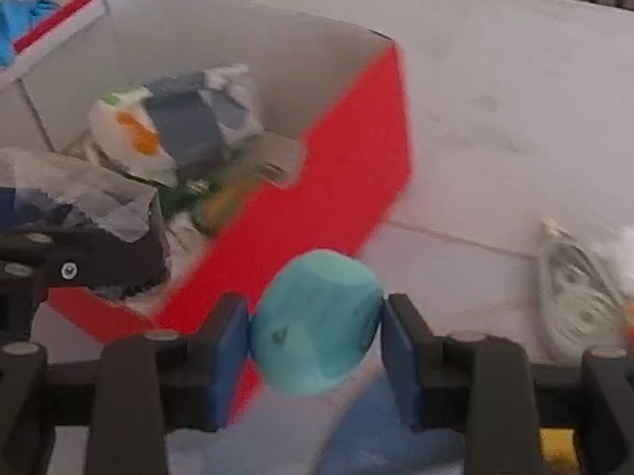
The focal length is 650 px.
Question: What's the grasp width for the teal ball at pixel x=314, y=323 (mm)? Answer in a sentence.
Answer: My estimate is 26mm.

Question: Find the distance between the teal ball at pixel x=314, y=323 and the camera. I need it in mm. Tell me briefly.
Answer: Somewhere near 134mm.

